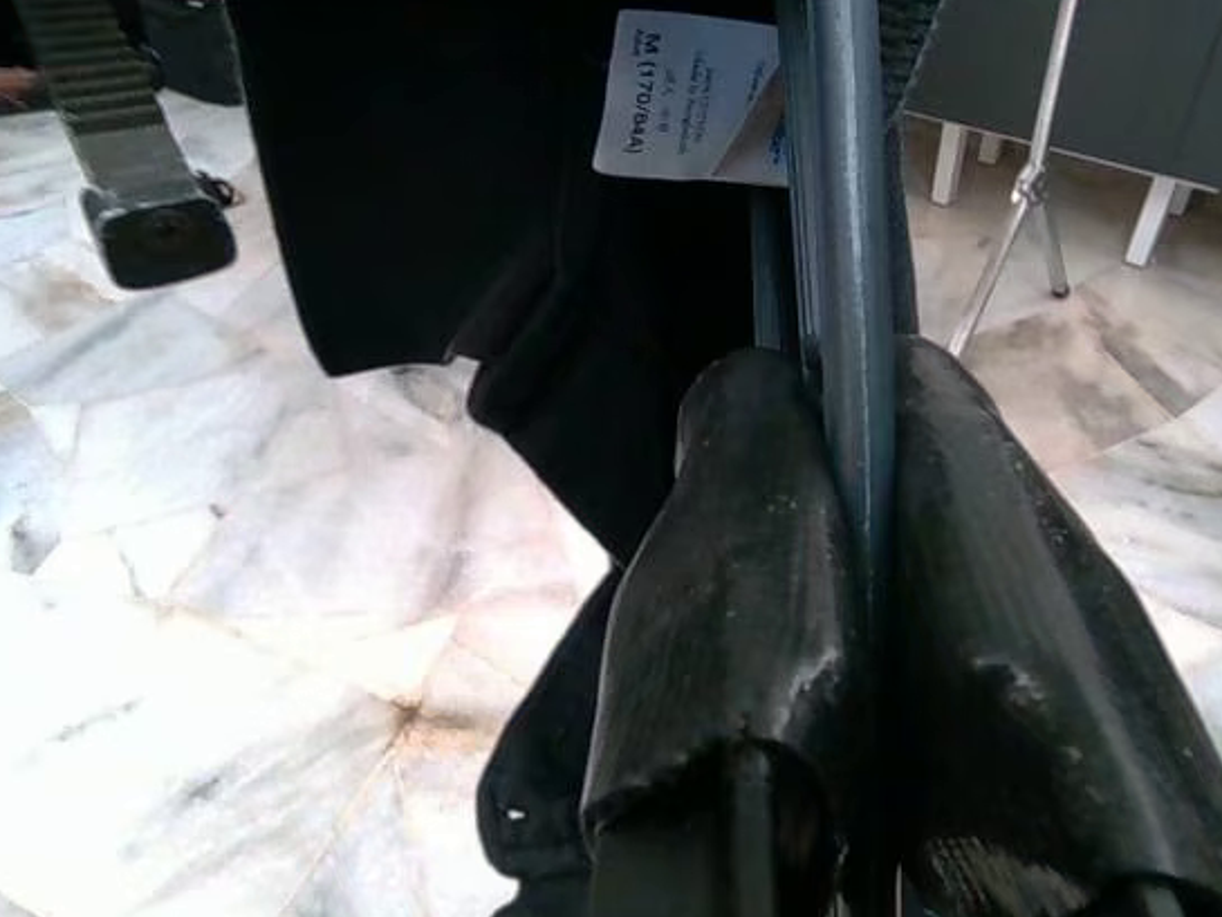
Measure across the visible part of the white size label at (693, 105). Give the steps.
True size ≈ 2.1 cm
Edge pixels: (689, 180), (699, 16)
Apparent size = √((699 - 689)² + (180 - 16)²) = 164 px
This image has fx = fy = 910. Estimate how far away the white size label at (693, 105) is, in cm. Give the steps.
Distance from the camera = focal length · true size / apparent size = 910 · 2.1 / 164 = 11.7 cm
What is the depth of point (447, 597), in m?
1.098
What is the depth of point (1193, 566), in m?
1.119
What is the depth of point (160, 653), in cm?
104.1
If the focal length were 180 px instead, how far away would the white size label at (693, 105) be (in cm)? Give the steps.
Distance from the camera = focal length · true size / apparent size = 180 · 2.1 / 164 = 2.3 cm
